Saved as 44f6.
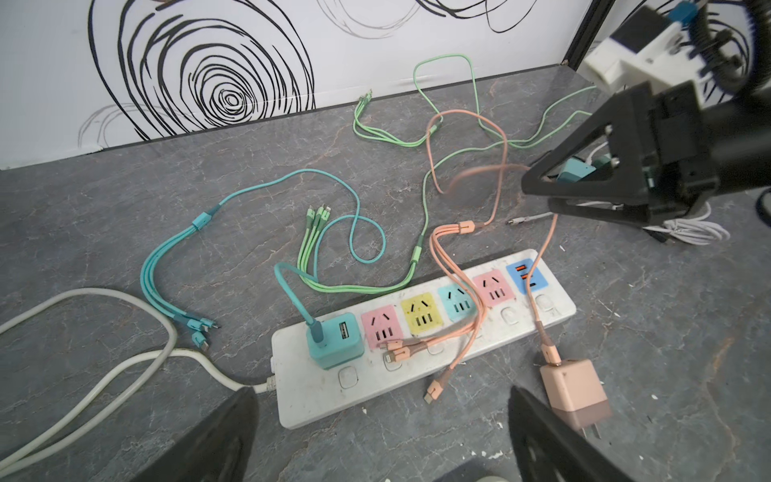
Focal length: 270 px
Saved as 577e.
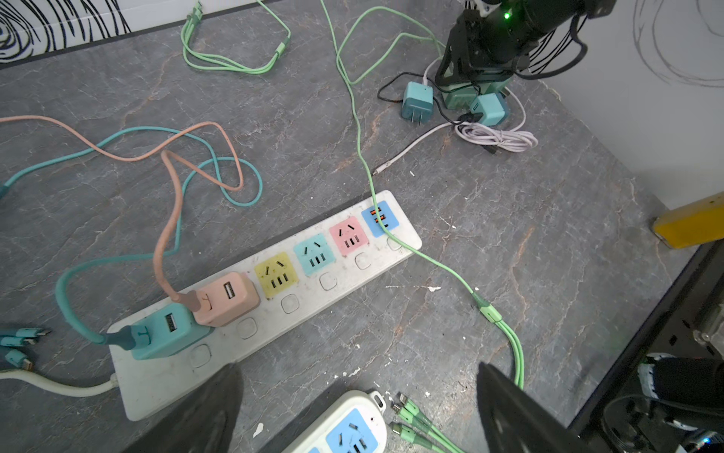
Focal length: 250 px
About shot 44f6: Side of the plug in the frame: right.
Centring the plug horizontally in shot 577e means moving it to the right.
